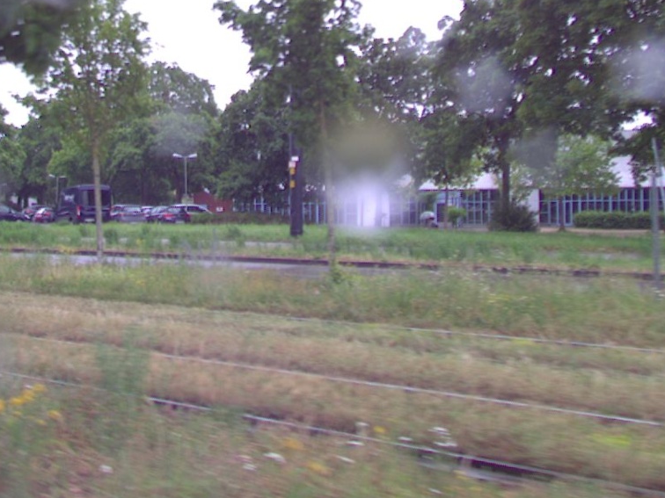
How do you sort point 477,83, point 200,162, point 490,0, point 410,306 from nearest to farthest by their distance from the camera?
point 410,306 → point 477,83 → point 490,0 → point 200,162

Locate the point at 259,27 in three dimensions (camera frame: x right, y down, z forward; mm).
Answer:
(-1203, -3512, 14119)

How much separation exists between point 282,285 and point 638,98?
14593 mm

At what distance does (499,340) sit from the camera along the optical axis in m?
9.78

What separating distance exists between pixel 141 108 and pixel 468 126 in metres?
19.8

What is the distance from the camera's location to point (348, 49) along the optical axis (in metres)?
13.9

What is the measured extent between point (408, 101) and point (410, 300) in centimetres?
3754

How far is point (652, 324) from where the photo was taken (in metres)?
10.1

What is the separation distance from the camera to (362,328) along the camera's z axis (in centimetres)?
1042

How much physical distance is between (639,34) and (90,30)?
24.5m

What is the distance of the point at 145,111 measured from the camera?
17468 millimetres

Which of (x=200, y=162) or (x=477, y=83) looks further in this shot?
(x=200, y=162)

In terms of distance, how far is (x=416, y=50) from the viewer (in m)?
43.1

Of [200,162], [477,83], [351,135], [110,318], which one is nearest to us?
[110,318]

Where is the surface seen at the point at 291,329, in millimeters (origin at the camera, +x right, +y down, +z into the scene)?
(-493, 892, 10122)

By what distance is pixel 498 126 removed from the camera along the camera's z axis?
3497 cm

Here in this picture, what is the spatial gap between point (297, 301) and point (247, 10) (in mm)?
4703

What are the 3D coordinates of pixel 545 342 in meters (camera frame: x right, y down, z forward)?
(2.14, 0.92, 9.49)

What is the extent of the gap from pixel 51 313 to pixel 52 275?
434cm

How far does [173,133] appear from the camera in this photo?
63.6 m

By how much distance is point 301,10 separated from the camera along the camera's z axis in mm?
13188

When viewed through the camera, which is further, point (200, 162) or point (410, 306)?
point (200, 162)
